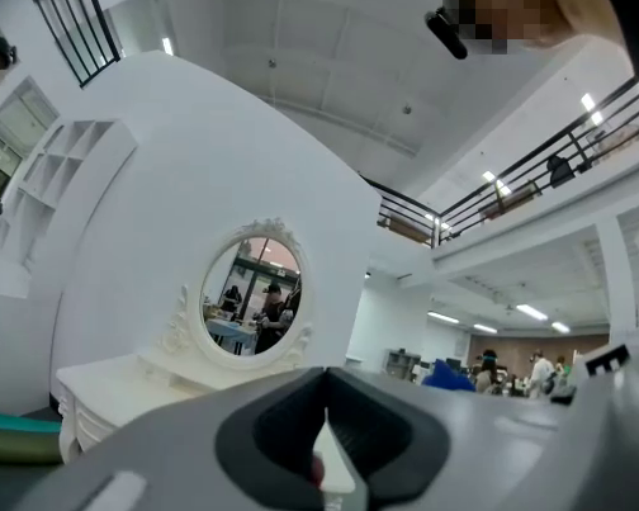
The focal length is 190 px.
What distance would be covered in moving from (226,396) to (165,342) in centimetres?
95.5

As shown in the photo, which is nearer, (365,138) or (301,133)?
(301,133)

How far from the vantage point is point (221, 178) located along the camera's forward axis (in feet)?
3.179

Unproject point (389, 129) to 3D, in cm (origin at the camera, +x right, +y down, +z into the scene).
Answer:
(159.1, -289.8, 386.6)

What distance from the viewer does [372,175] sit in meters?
5.206

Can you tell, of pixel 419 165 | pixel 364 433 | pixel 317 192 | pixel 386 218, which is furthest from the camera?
pixel 419 165

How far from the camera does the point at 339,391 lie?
9.0 cm

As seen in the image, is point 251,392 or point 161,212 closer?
point 251,392

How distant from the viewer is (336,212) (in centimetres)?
104.7

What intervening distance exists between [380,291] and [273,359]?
3543 millimetres

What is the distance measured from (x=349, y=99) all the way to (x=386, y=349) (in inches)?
212.18

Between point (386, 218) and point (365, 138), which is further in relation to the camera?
point (365, 138)

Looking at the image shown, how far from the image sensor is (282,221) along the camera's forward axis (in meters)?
0.887

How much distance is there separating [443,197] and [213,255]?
5634 millimetres

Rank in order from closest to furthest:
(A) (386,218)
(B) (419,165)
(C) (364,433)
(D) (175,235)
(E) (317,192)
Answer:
(C) (364,433) < (D) (175,235) < (E) (317,192) < (A) (386,218) < (B) (419,165)

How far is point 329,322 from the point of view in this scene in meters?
0.863

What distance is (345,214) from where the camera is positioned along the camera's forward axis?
3.467 feet

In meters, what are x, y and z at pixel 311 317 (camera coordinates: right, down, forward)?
(-0.037, 0.276, 0.818)

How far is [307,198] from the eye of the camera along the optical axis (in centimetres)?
103.1

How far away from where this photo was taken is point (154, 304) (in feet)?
2.370

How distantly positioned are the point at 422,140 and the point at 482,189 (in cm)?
215.9

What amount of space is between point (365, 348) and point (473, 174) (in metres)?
4.857

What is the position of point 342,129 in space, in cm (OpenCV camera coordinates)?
(55.7, -303.0, 419.3)
